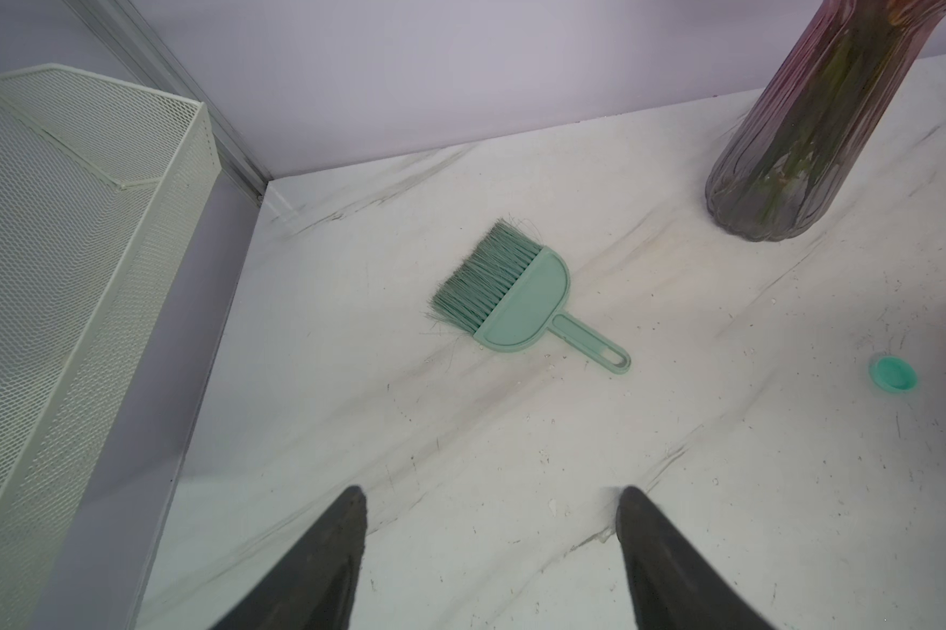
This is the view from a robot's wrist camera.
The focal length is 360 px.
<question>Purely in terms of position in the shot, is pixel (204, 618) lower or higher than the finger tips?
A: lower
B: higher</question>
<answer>A</answer>
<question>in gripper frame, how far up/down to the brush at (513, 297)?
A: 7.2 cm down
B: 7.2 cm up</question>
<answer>A</answer>
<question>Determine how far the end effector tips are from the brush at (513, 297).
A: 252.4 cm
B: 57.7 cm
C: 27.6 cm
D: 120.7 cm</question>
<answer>C</answer>
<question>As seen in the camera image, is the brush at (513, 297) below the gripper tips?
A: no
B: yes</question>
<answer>A</answer>
